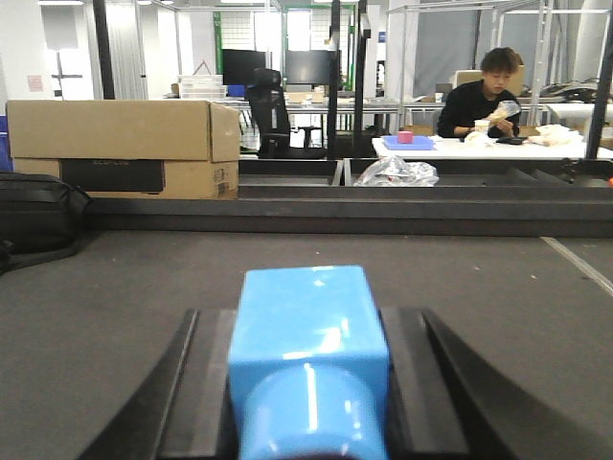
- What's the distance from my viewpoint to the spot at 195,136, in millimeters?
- 1035 millimeters
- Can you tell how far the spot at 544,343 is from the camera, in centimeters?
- 63 centimeters
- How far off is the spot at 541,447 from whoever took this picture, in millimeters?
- 66 millimeters
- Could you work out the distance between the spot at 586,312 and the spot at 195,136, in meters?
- 0.80 meters
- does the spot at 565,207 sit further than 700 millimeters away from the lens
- yes
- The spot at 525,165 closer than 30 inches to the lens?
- no
